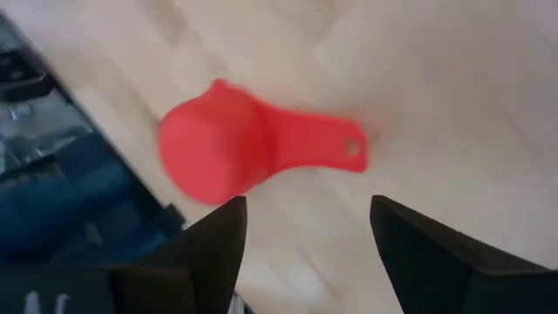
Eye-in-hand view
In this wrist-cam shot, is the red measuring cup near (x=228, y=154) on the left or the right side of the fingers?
left

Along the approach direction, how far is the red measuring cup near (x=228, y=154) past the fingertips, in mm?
57

